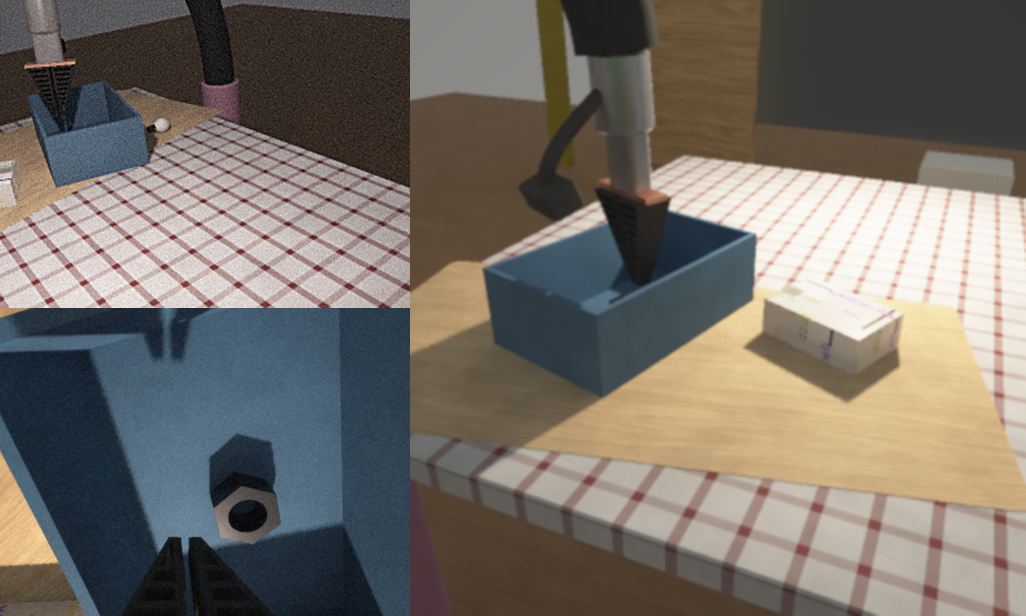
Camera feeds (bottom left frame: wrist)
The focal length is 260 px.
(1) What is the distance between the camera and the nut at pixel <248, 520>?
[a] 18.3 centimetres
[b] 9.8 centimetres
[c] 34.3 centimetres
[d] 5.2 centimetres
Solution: [a]
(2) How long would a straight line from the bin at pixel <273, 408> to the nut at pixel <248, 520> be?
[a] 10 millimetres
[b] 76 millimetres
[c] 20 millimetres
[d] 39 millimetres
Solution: [b]
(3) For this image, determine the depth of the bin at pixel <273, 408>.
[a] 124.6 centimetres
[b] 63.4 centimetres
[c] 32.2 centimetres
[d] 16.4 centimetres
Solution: [d]
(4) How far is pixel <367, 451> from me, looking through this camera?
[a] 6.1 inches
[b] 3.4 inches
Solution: [a]
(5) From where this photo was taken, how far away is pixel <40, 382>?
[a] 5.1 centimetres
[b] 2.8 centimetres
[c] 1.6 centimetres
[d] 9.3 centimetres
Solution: [d]
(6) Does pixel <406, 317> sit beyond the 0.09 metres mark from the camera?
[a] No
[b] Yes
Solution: [b]
